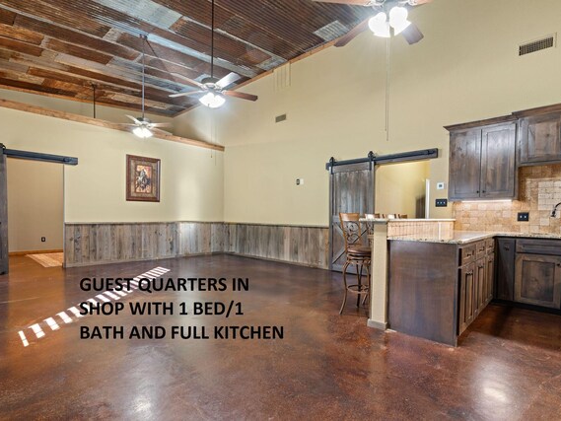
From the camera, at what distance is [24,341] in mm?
2750

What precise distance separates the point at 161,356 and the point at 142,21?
5315mm

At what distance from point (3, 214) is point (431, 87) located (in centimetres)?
775

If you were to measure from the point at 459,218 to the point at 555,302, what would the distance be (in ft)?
4.89

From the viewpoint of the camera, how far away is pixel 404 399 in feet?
6.46

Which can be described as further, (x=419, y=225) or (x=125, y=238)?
(x=125, y=238)

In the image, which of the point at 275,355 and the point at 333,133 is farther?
the point at 333,133

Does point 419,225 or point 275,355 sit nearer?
point 275,355

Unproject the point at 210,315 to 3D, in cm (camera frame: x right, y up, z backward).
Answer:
(-80, -121, -349)

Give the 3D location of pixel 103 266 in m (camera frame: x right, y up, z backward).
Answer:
(-3.75, -1.19, -6.40)

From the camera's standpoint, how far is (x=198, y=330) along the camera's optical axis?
306 cm

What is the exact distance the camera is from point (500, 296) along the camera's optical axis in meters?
3.98

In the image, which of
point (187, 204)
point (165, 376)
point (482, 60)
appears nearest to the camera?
point (165, 376)

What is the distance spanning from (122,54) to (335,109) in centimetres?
449

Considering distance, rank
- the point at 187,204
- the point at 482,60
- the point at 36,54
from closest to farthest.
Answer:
the point at 482,60 → the point at 36,54 → the point at 187,204

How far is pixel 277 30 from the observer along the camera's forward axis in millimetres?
5559

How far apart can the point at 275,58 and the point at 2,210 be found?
608cm

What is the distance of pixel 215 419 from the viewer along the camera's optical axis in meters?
1.75

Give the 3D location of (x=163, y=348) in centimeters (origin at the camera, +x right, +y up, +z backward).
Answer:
(-103, -121, -267)

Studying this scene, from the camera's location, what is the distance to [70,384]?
6.85ft

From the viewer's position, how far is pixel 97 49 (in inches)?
236

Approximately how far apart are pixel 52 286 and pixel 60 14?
437 cm

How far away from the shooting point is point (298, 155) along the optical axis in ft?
22.1
